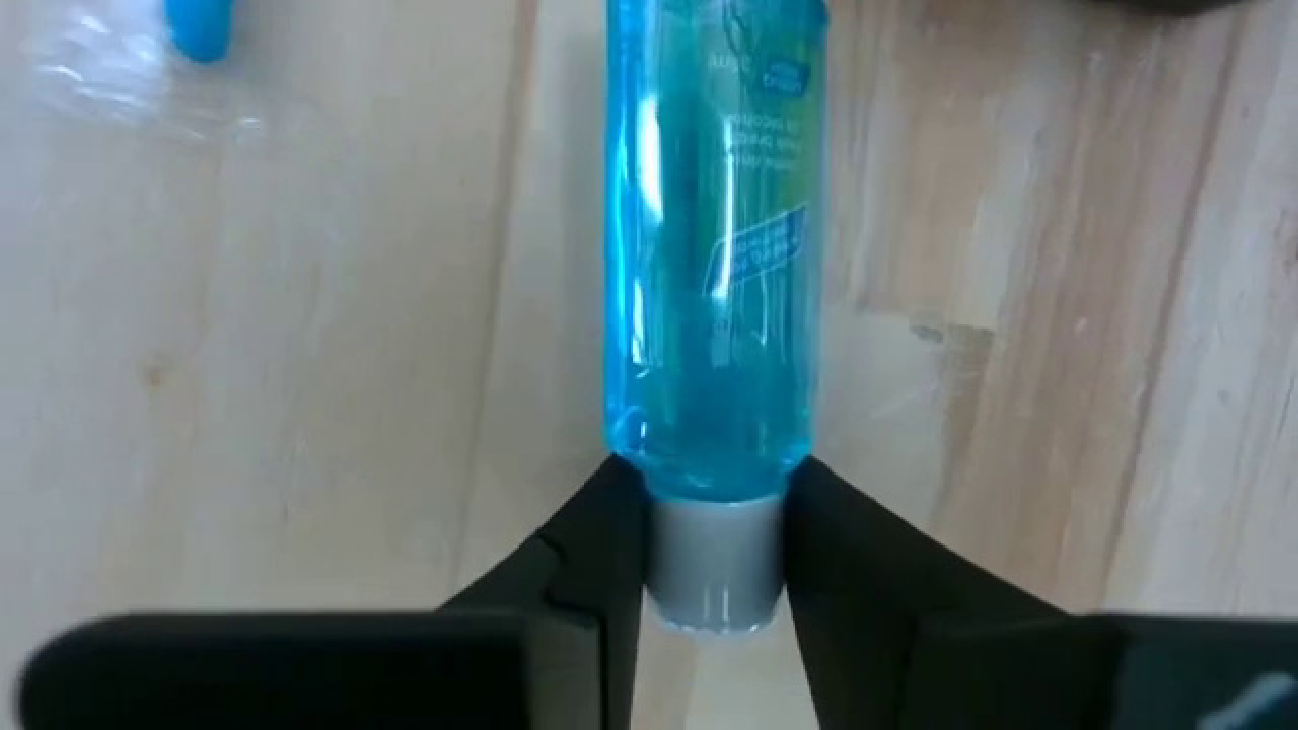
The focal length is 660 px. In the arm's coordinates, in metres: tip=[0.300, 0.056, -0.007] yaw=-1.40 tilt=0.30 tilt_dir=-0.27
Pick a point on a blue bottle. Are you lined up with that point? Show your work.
Blue bottle: at (710, 244)
Going straight down, the gripper lands at: (712, 479)
Error right in the image: about -0.005 m
Error up in the image: about 0.036 m
Image right, in the arm's axes = (cos(yaw), sin(yaw)) = (cos(-1.40), sin(-1.40)) = (0.170, -0.985)
Image up, in the arm's axes = (-sin(yaw), cos(yaw)) = (0.985, 0.170)
Move = error right * image right + error up * image up = -0.005 * (0.170, -0.985) + 0.036 * (0.985, 0.170) = (0.035, 0.011) m
Target = tip + move = (0.300, 0.056) + (0.035, 0.011) = (0.335, 0.067) m
Length of the move = sqrt(0.035^2 + 0.011^2) = 0.037 m
Lined up (within 0.02 m)? 0.037 >= 0.02, so no
